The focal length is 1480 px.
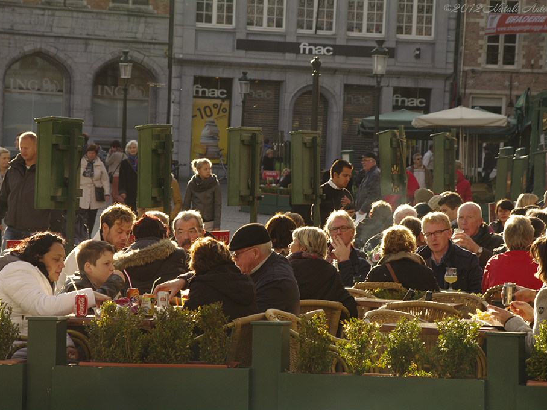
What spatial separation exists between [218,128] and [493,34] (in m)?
10.8

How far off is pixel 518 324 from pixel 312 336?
3.83 feet

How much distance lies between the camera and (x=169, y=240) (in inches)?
466

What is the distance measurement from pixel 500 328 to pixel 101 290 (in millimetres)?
2761

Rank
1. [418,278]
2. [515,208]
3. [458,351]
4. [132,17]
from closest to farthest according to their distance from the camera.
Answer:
[458,351]
[418,278]
[515,208]
[132,17]

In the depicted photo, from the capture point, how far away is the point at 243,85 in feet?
149

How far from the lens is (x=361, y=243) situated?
19531 mm

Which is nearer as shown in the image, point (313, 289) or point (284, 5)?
point (313, 289)

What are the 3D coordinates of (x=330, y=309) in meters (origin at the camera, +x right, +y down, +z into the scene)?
(0.41, 0.74, 10.51)

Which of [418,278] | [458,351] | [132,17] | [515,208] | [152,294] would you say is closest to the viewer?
[458,351]

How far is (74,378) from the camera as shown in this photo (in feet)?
26.9

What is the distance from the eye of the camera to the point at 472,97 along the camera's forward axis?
189 feet

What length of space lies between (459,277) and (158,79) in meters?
41.5

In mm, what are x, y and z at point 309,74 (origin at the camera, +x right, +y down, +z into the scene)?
(1343, -4929, 56063)

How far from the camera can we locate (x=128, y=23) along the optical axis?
5425 cm

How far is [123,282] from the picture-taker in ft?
34.6

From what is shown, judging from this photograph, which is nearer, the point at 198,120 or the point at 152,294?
the point at 152,294

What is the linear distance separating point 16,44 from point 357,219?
33.2 meters

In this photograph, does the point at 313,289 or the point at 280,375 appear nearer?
the point at 280,375

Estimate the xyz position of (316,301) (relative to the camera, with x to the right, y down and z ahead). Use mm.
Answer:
(306, 678, 10461)

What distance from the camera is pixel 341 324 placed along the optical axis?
35.2 feet

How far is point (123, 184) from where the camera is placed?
984 inches

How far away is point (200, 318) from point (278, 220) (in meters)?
4.54
